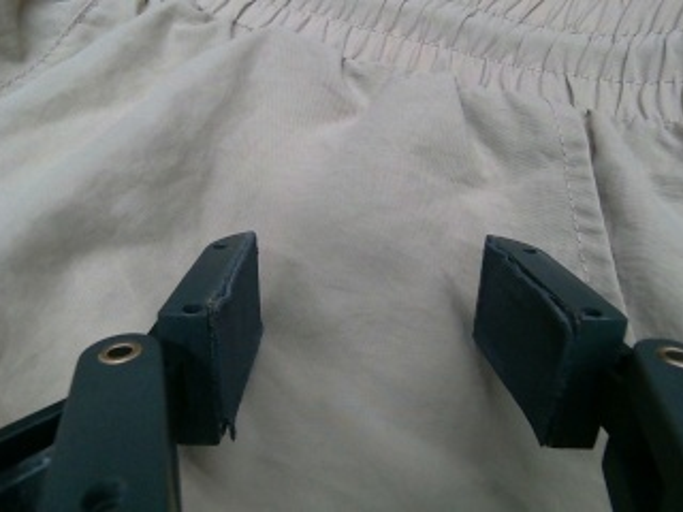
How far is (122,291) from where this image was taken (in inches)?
5.30

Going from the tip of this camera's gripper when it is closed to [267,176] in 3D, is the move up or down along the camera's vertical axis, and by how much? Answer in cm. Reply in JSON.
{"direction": "up", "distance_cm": 3.5}

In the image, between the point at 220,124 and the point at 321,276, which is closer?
the point at 321,276

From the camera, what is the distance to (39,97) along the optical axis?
0.174 meters

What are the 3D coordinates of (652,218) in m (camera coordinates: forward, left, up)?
(0.159, -0.106, 0.013)

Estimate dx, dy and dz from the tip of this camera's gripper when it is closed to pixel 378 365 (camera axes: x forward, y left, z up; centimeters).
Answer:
(0.7, -0.3, -2.2)

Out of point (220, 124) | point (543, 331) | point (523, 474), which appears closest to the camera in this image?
point (543, 331)

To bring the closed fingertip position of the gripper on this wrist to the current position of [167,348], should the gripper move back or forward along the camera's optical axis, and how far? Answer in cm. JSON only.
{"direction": "back", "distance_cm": 4.0}

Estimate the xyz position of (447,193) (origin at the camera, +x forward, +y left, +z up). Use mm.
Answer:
(165, -37, 22)

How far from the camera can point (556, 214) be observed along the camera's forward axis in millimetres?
162

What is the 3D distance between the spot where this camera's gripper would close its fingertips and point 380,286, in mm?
24

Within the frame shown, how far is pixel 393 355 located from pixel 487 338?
28 mm

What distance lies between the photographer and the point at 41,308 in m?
0.127

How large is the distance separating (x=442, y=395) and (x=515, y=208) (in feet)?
0.264

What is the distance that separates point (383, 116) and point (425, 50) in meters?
0.050

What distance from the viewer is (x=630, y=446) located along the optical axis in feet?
0.217

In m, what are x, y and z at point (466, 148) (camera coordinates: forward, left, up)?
(0.177, -0.047, 0.041)

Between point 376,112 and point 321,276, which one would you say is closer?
point 321,276

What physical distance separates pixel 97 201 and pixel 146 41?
8.7 centimetres

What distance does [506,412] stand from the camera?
4.40 inches

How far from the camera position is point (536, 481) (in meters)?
0.103

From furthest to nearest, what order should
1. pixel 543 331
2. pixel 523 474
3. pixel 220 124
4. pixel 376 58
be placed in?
pixel 376 58
pixel 220 124
pixel 523 474
pixel 543 331

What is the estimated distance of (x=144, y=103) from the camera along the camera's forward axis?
17.5 centimetres

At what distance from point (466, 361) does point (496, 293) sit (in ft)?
0.101

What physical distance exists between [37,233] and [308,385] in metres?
0.093

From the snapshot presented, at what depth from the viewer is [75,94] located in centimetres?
17.8

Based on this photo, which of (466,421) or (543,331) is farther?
(466,421)
